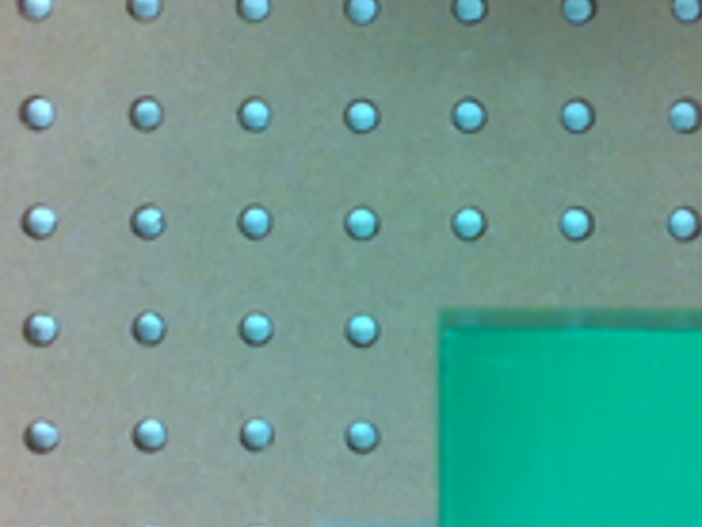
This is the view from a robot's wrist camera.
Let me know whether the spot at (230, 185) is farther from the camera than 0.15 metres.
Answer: yes
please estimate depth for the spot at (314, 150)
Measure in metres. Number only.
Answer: 0.275
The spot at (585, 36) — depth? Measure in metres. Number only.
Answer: 0.270
